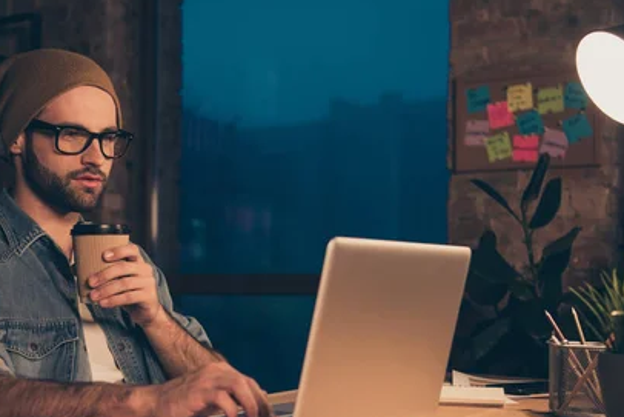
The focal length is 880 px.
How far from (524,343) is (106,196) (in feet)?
6.60

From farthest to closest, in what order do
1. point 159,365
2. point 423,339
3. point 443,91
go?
point 443,91 → point 159,365 → point 423,339

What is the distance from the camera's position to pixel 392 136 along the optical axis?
12.2 feet

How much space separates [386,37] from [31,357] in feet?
8.71

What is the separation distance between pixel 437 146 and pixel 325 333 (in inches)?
107

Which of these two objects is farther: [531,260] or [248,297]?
[248,297]

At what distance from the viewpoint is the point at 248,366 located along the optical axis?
402cm

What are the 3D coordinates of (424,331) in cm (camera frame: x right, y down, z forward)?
(14, 15, 107)

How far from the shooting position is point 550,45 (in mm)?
3037

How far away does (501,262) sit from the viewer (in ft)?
8.95

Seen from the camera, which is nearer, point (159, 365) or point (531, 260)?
point (159, 365)

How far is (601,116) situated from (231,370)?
2223mm

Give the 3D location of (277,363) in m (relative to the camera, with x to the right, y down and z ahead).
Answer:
(-0.16, 0.71, 4.00)

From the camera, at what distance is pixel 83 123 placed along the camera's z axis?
1.67 m

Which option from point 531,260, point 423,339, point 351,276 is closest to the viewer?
point 351,276

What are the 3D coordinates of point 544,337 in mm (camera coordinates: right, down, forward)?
(685, 381, 2619)

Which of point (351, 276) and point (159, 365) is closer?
point (351, 276)

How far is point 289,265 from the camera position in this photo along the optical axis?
383 cm

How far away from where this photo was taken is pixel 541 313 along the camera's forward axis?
259 centimetres

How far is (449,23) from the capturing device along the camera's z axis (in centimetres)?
322

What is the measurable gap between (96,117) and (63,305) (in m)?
0.38

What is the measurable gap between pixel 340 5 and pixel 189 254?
1.32m

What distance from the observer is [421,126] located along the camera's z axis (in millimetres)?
3589
